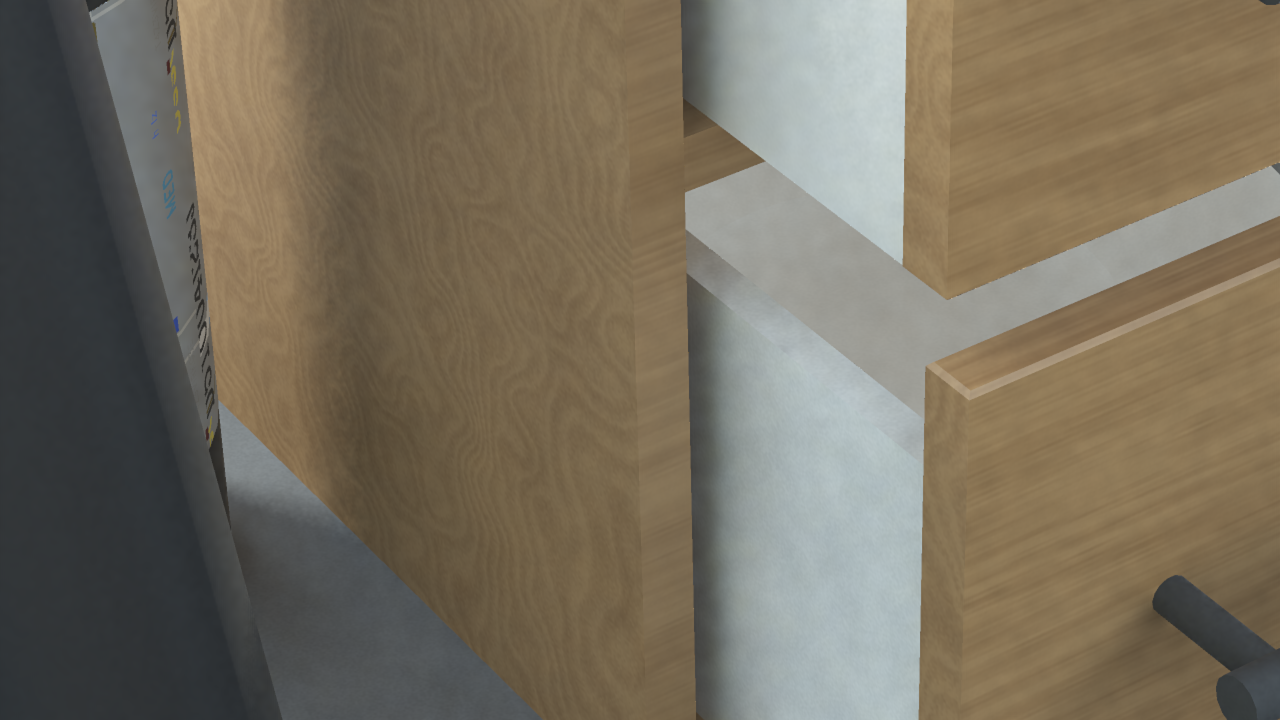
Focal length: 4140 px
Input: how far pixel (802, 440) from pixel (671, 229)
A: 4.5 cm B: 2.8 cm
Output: A
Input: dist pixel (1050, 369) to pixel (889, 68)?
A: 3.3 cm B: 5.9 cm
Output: B
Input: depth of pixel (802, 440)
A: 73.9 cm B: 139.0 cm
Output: A
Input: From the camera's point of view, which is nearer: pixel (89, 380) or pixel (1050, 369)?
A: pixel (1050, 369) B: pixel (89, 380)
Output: B
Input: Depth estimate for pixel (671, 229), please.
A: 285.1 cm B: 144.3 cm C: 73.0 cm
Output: C
